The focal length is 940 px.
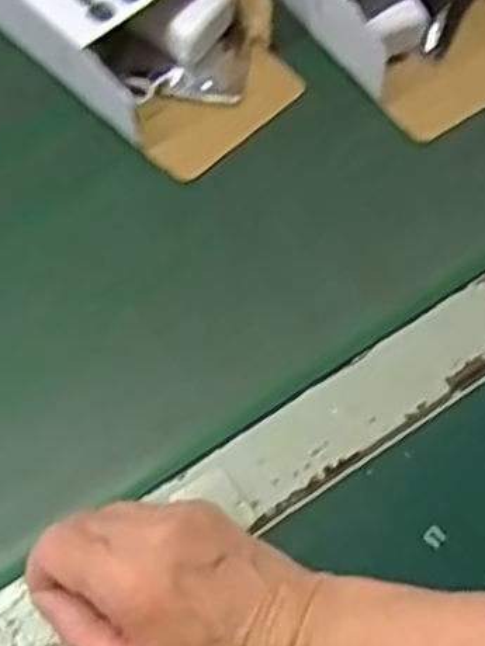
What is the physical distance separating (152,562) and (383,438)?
0.140m

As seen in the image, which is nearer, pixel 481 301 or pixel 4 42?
pixel 481 301

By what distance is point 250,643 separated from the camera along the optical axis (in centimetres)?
34.5

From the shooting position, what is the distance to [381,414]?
1.445 feet

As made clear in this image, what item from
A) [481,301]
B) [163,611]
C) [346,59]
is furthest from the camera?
[346,59]

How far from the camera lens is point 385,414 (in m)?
0.441

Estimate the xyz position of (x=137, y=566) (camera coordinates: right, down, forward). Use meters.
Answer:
(-0.039, 0.091, 0.341)

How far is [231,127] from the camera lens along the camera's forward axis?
51.2cm

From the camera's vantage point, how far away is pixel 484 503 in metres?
0.421

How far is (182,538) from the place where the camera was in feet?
1.158

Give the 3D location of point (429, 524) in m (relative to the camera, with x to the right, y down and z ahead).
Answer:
(0.082, 0.089, 0.412)

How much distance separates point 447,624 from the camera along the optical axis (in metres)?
0.311

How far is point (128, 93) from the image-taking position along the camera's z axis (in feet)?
1.596

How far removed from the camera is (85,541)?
1.171 feet

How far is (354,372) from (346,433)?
0.030 meters

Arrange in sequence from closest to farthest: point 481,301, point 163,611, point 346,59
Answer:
point 163,611
point 481,301
point 346,59

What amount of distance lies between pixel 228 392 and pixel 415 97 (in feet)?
0.690

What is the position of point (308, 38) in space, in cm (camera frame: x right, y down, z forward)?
(3.6, -15.7, 54.5)

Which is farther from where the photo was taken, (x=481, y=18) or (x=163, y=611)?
(x=481, y=18)

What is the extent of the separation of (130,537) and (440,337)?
186 millimetres

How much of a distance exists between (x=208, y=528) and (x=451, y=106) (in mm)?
289

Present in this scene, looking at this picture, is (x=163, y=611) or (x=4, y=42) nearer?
(x=163, y=611)

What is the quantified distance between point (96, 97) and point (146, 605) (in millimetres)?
272
